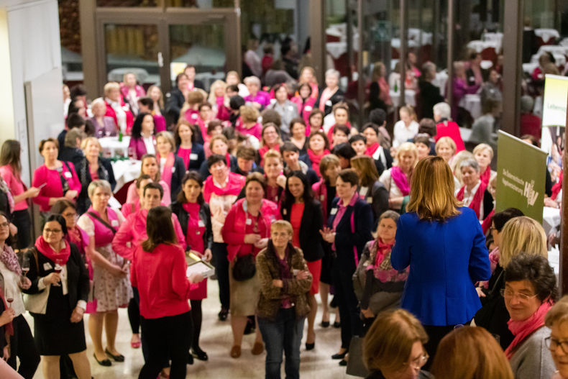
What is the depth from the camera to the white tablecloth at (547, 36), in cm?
1620.9
